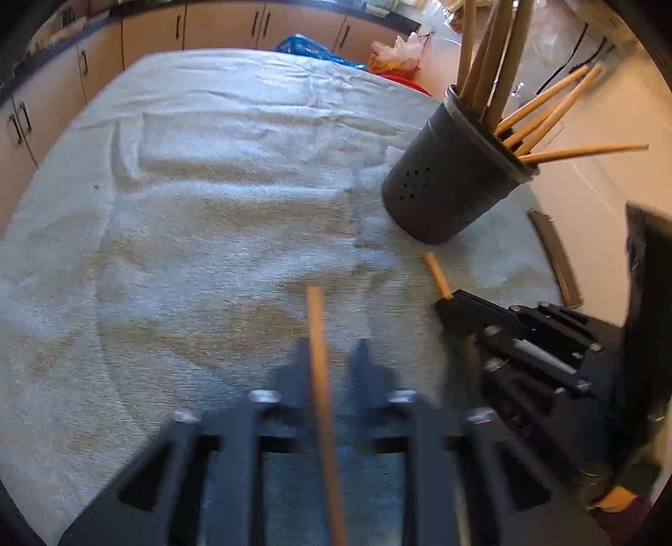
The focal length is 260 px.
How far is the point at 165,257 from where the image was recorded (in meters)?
0.122

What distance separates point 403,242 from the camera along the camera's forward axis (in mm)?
181

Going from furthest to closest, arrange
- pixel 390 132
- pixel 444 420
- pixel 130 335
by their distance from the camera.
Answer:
pixel 390 132 → pixel 130 335 → pixel 444 420

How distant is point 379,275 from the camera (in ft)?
0.534

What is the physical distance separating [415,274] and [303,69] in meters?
0.327

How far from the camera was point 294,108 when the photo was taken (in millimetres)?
218

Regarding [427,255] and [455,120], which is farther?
[427,255]

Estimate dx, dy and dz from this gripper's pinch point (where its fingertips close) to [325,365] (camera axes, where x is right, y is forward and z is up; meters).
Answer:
(-0.004, -0.002, -0.009)

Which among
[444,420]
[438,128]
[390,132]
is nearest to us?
[444,420]

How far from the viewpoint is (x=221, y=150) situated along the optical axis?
166mm

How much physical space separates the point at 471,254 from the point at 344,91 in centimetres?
25.3

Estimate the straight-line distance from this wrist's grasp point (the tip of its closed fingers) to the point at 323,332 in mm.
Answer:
11

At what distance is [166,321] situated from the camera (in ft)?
0.361

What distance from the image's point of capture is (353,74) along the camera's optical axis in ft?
1.014

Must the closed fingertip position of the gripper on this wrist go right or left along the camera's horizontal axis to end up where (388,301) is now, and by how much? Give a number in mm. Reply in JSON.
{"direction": "right", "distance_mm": 34}

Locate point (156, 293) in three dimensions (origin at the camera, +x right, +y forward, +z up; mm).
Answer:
(-94, 113, -7)

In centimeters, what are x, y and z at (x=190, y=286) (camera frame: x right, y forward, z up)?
(-7.6, 12.2, -0.3)

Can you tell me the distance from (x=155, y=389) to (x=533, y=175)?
0.796ft

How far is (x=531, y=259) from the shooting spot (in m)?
0.250

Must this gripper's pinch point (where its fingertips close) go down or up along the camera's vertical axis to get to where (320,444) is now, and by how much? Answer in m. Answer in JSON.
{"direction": "down", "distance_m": 0.048}

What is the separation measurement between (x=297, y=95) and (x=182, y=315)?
0.834 feet

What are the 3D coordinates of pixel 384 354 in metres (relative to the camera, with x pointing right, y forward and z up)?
(0.029, 0.141, -0.042)

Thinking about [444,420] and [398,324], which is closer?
[444,420]

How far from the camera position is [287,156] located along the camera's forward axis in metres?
0.183

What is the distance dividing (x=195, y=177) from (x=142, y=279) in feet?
0.260

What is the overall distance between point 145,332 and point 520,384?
180mm

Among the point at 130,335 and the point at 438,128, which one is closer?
the point at 130,335
